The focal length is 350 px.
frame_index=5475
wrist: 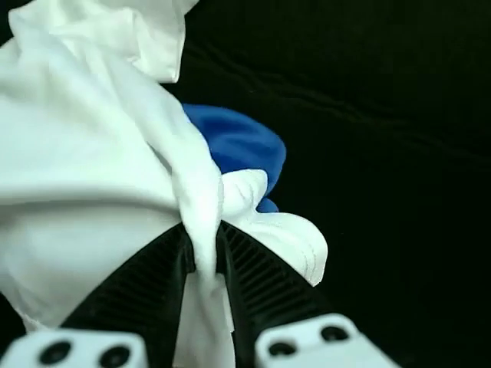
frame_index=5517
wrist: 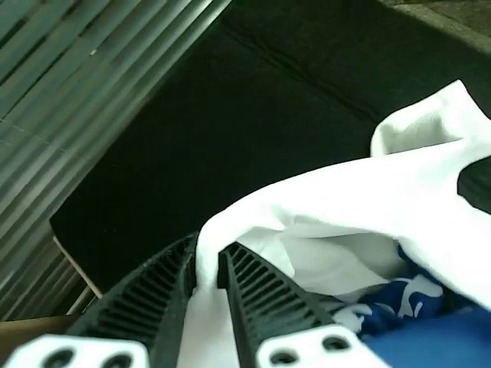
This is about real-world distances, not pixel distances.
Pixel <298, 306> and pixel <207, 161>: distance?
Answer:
284 mm
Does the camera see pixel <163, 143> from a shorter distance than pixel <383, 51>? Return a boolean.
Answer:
False
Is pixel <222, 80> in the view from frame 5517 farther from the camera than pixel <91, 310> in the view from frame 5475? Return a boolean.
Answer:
True
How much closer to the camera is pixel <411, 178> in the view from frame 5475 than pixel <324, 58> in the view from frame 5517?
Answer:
125 mm
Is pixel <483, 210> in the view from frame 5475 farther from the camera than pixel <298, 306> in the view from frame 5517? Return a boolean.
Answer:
True
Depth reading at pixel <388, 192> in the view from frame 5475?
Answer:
226 mm
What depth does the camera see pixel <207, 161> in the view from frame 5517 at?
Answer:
364 mm
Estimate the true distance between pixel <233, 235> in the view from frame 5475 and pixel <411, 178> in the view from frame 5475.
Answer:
148 mm
